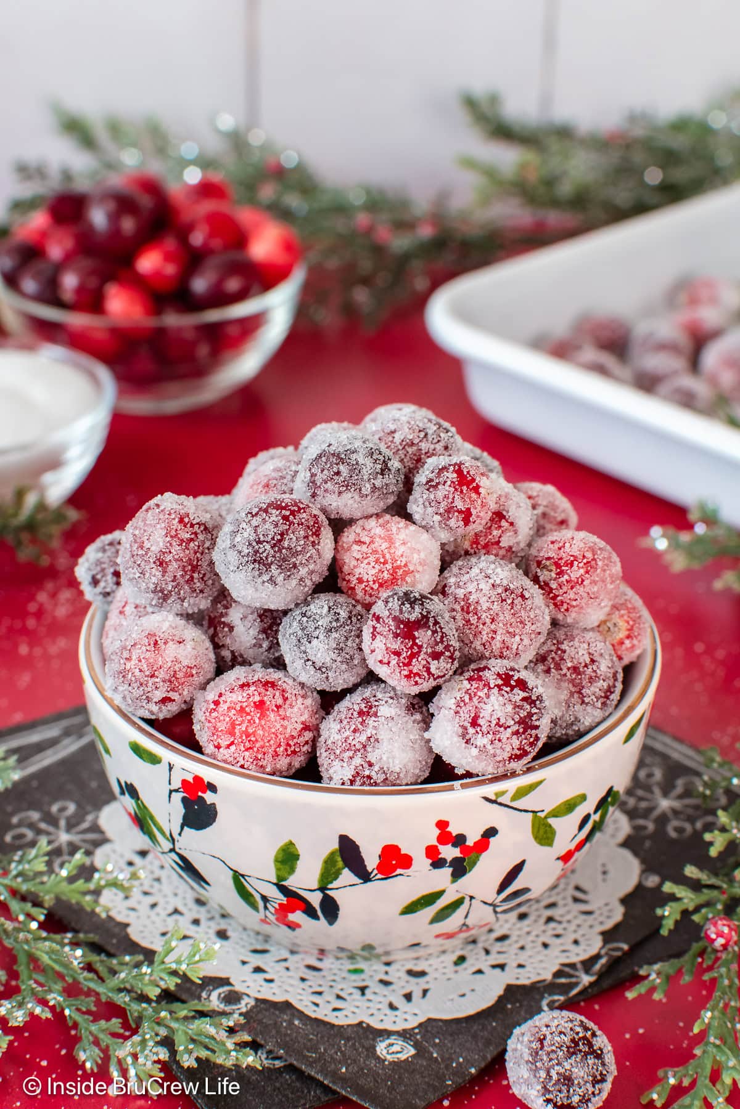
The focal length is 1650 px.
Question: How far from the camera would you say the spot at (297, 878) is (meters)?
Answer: 0.245 m, roughly.

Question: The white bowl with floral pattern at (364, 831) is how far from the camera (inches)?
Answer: It's roughly 9.4 in from the lens.

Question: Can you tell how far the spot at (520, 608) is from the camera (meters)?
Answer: Estimated at 0.247 m.

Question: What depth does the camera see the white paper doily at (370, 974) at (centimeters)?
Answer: That's 26.2 cm.

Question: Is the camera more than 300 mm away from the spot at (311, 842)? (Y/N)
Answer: N.

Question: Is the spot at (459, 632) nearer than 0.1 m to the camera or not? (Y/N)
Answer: N.

